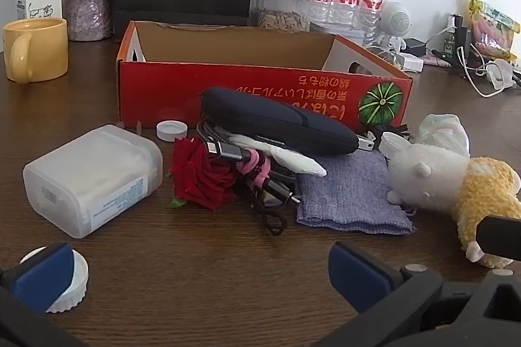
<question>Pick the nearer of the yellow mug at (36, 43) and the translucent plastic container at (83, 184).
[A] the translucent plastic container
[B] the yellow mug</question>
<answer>A</answer>
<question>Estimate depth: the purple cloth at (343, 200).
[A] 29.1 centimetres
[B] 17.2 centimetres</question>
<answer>A</answer>
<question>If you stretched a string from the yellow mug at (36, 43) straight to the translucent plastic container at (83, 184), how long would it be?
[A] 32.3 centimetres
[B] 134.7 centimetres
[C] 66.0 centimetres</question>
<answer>A</answer>
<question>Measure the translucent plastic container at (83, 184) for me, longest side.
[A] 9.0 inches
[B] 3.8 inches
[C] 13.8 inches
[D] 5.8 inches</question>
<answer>B</answer>
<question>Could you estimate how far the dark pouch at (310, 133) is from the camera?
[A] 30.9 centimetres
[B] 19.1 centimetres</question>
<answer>A</answer>
